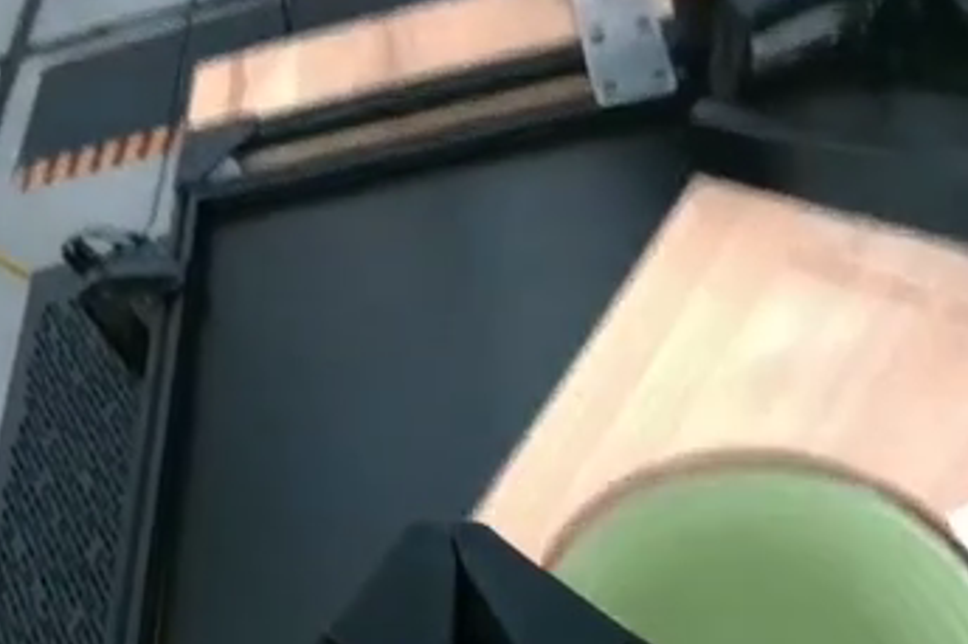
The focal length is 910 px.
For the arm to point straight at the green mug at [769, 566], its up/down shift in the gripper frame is 0.047 meters down.
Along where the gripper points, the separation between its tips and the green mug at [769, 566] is 0.084 meters.
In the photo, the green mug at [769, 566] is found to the right of the gripper.
